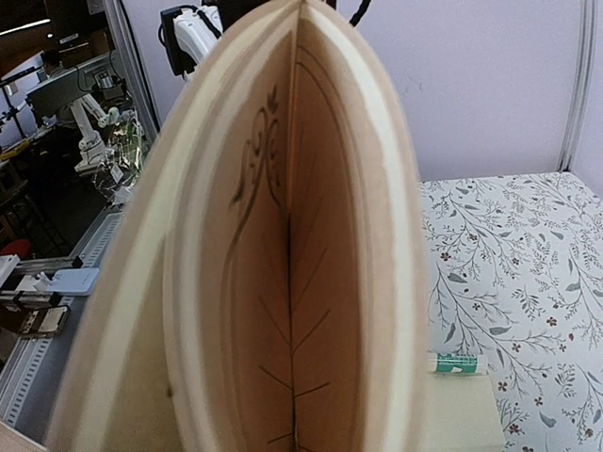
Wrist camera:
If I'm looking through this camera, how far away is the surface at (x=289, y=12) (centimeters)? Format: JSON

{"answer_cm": 6.4}

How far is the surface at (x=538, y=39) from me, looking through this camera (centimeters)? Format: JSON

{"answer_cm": 48.8}

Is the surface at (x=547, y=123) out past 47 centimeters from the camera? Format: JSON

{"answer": true}

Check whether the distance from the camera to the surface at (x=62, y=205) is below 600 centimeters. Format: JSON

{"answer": true}

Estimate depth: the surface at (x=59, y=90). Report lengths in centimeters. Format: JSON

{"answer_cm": 64.9}

